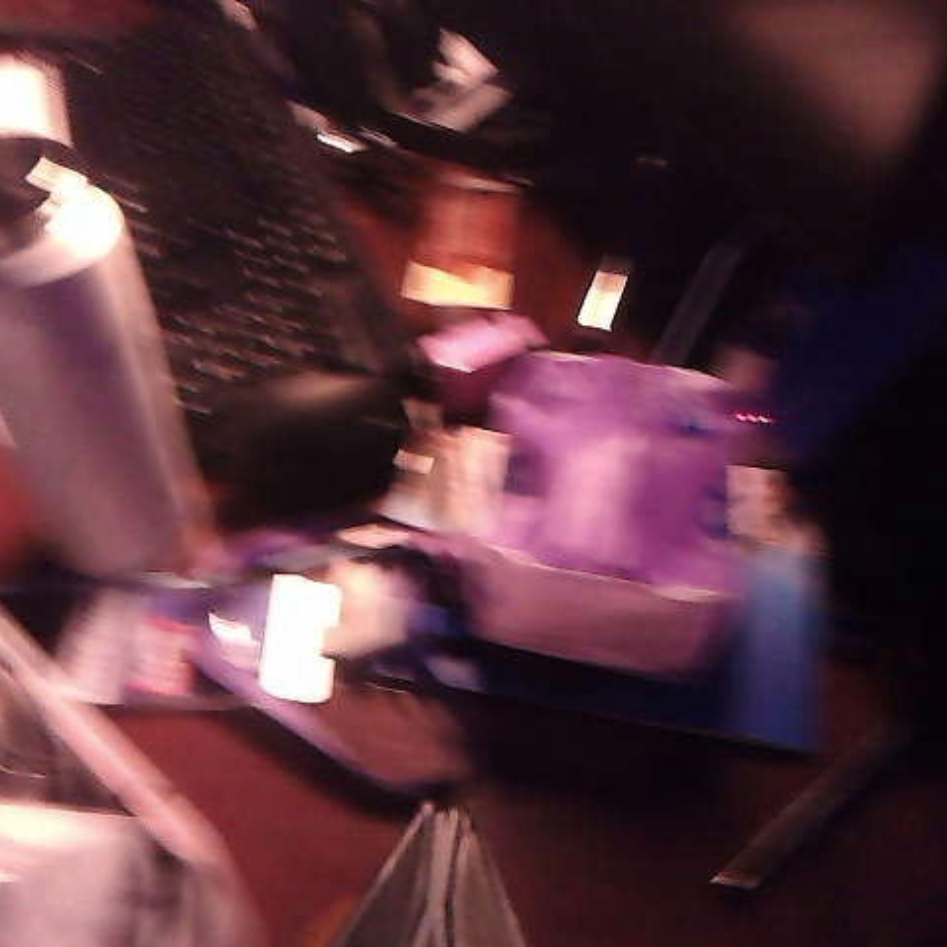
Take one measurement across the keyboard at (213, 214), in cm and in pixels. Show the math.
Physical span ≈ 12.2 cm
Edge pixels: (137, 246), (320, 171)
Apparent span = √((320 - 137)² + (246 - 171)²) = 198 px
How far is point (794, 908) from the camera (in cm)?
35.1
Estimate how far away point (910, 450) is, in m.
0.492
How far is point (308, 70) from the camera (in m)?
0.626
